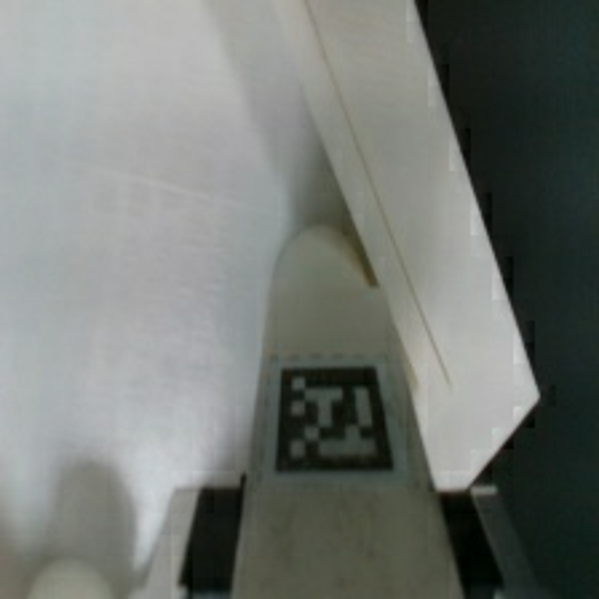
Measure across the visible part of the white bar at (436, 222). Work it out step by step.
Real size ~ 3.0 cm
Opposite edges: (365, 246), (477, 210)
Size in pixels = sqrt((477 - 365)**2 + (246 - 210)**2) = 118 px
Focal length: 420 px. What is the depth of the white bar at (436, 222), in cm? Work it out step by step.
Distance from the camera = focal length * real size / size in pixels = 420 * 3.0 / 118 = 10.7 cm
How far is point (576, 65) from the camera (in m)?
0.134
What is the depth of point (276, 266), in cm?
13.7
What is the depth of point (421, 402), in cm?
12.3
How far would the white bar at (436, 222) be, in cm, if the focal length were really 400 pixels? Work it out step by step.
Distance from the camera = focal length * real size / size in pixels = 400 * 3.0 / 118 = 10.2 cm
